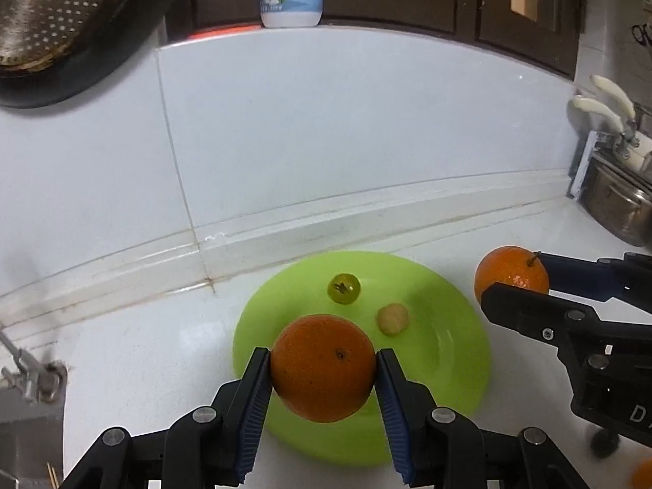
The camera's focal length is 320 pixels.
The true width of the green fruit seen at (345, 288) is 3 cm.
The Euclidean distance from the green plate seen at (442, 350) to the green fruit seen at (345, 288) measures 10 cm.
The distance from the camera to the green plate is 26 cm.
